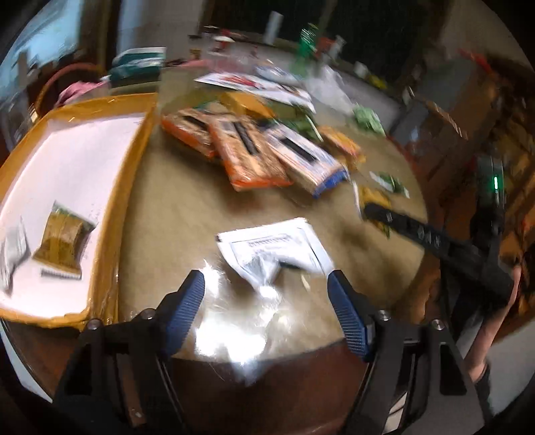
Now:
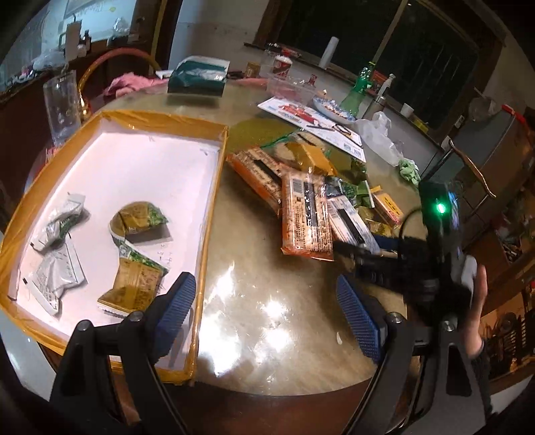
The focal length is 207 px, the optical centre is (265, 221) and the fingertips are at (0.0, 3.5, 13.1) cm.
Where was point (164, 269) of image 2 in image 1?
[89, 222]
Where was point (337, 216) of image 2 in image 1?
[281, 145]
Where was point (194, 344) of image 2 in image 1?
[92, 277]
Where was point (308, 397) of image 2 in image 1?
[285, 361]
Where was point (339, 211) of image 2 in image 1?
[281, 140]
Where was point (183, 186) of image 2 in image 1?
[113, 153]
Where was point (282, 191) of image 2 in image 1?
[211, 134]
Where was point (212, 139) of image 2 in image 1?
[144, 110]
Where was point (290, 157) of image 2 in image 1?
[223, 110]
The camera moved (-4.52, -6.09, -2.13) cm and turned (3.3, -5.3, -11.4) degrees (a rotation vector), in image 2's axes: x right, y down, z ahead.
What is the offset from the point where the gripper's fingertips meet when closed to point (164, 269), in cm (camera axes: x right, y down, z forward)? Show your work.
In image 1: (89, 222)
Lens distortion: too large to triangulate
Depth by eye ≈ 16.2 cm
Right of the camera ≈ -8.9 cm
Down from the camera ≈ 4.2 cm
From the fingertips = (right, down, depth) − fingertips = (-8.9, 4.2, 16.2) − (0.0, 3.5, 13.1) = (-8.9, 0.7, 3.1) cm
Between the fingers? no
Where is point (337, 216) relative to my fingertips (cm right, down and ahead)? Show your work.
In image 1: (281, 145)
Lens distortion: small
Corrected for the turn = (281, 145) rotated by (-3.3, 5.3, 11.4) degrees = (313, 164)
Disparity in y = 164 − 216 = -52 px
Pixels from centre = 164 − 221 = -57 px
Depth = (focal length × move down − pixels from centre × move ahead) ÷ disparity = (207 × (-6.09) − (-57) × (-2.13)) ÷ (-52) = (-1260.63 − 121.41) ÷ (-52) = -1382.04 ÷ (-52) = 26.6 cm
Right of the camera ≈ 9.6 cm
Down from the camera ≈ -0.6 cm
From the fingertips = (right, down, depth) − fingertips = (9.6, -0.6, 26.6) − (0.0, 3.5, 13.1) = (9.6, -4.1, 13.5) cm
Between the fingers? no
